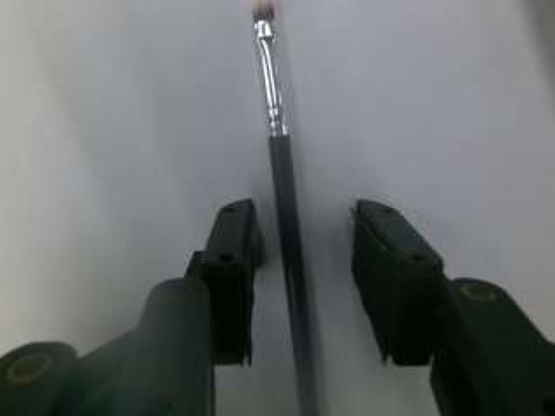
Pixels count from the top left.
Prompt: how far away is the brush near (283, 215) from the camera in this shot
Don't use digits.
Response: Eleven centimetres

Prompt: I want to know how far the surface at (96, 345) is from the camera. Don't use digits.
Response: Twelve centimetres

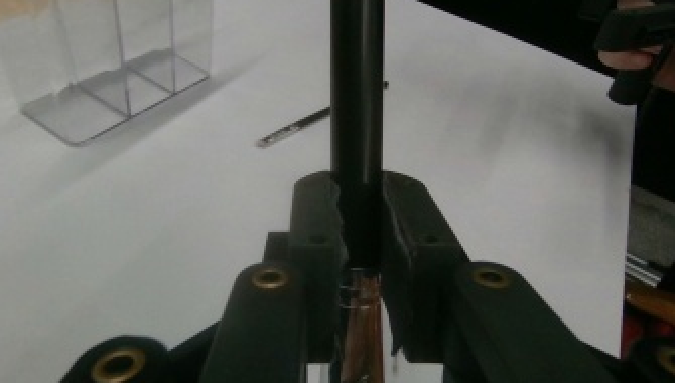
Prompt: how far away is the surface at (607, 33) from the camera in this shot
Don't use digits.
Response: Twenty-four centimetres

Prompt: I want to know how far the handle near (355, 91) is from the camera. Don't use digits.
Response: Eight centimetres

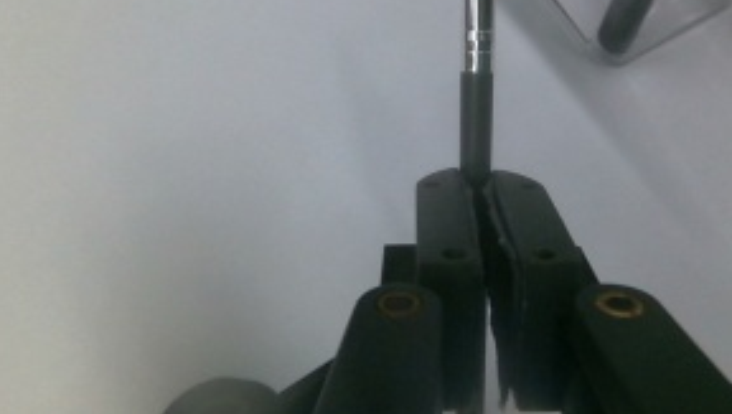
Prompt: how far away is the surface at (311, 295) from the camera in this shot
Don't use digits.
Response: Seventeen centimetres

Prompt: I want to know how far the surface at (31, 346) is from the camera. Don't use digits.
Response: Seventeen centimetres

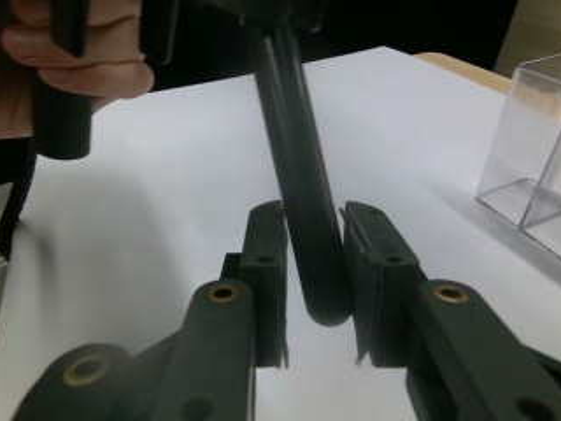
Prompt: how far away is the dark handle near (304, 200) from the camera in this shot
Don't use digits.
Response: Eight centimetres

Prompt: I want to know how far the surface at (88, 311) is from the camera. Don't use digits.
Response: Twenty-three centimetres

